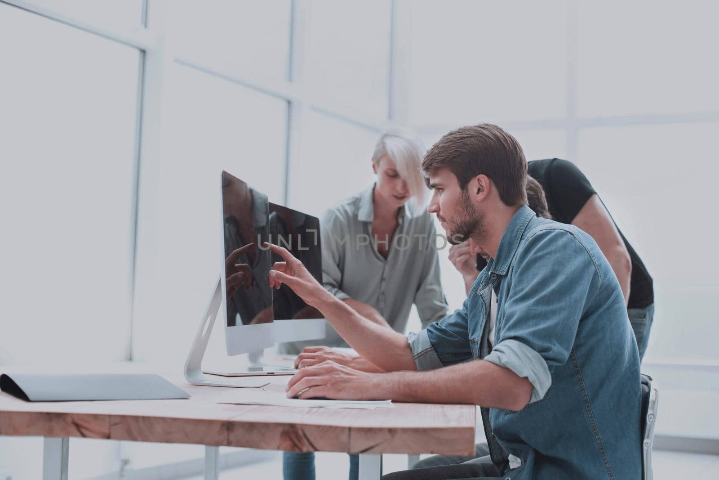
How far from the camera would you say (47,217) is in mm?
2611

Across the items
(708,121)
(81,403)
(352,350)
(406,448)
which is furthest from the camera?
(708,121)

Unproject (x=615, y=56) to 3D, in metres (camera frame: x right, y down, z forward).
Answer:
(1.70, -1.21, 4.36)

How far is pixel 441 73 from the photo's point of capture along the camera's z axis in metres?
4.80

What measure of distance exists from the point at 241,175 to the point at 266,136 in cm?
32

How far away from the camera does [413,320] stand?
189 inches

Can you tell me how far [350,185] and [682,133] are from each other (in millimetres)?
2168

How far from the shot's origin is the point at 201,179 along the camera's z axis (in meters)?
3.30

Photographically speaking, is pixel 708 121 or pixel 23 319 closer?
pixel 23 319

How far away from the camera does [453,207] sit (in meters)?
1.39

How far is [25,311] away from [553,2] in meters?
3.81

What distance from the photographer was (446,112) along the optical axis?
4.79 m

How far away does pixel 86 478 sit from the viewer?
2678mm

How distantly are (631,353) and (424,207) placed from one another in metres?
1.57

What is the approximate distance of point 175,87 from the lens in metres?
3.14

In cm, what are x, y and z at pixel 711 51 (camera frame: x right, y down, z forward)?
(222, -119, 417)

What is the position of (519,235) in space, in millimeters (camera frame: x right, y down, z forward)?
(318, -10, 1310)

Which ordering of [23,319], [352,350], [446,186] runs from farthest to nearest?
1. [23,319]
2. [352,350]
3. [446,186]

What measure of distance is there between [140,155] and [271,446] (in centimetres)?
234

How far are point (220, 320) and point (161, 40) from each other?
1341 millimetres

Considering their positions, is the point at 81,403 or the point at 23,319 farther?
the point at 23,319

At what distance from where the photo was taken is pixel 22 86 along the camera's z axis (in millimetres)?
2496

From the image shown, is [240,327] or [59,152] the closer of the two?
[240,327]
